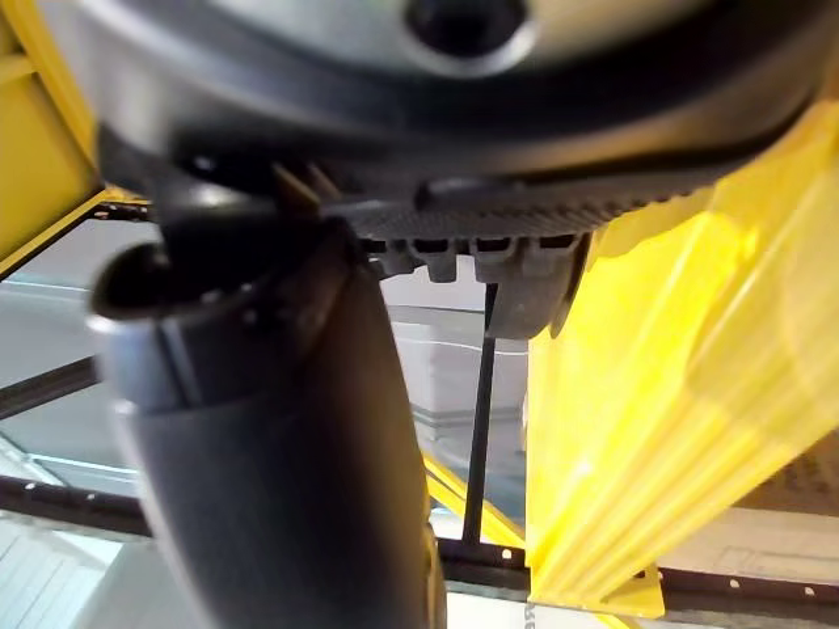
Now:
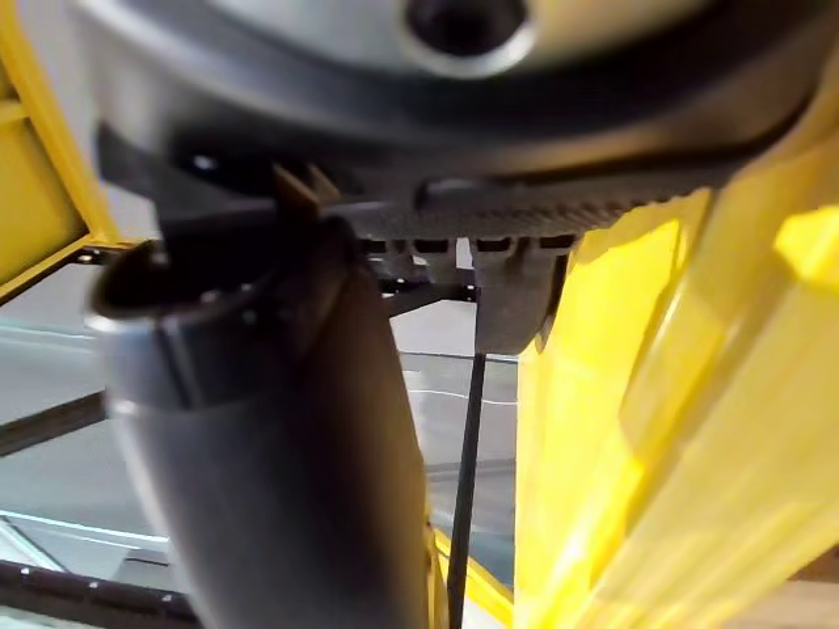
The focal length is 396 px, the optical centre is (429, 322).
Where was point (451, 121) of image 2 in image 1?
on the gripper
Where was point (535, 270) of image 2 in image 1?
on the gripper
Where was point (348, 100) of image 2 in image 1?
on the gripper
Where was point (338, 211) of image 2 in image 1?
on the gripper
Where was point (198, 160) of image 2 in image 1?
on the gripper
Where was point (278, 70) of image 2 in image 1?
on the gripper
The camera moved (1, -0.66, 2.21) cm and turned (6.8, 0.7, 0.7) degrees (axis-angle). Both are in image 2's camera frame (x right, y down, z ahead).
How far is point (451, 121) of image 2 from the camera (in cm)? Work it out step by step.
In image 1: it moves with the camera, so can't triangulate
Estimated depth ≈ 4.9 cm
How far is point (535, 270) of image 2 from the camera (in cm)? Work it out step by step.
In image 1: it moves with the camera, so can't triangulate
Estimated depth ≈ 12.2 cm
